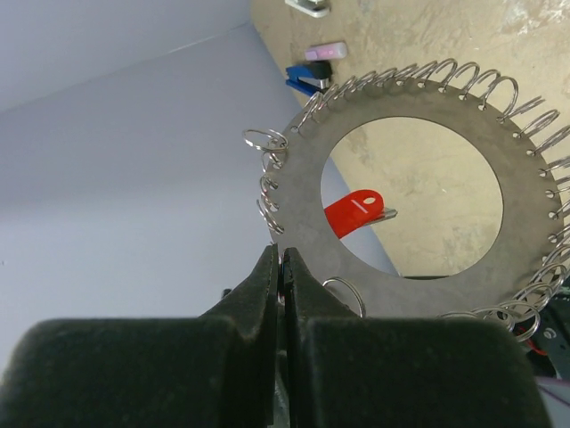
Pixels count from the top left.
So which is further, point (464,45) or point (556,341)? Answer: Point (556,341).
What's the z-distance of point (43,160) from the camera? Answer: About 0.72 m.
Guess how far point (207,152) is from the lens. Answer: About 0.78 m.
